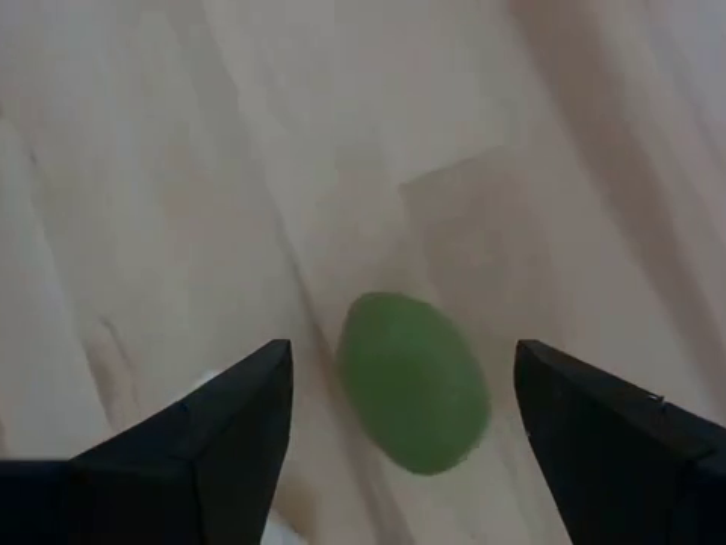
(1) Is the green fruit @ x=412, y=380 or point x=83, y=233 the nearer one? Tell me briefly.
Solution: I'd say the green fruit @ x=412, y=380.
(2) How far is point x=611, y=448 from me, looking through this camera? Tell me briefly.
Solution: Depth: 0.072m.
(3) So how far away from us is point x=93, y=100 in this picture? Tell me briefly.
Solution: Roughly 0.197m from the viewpoint.
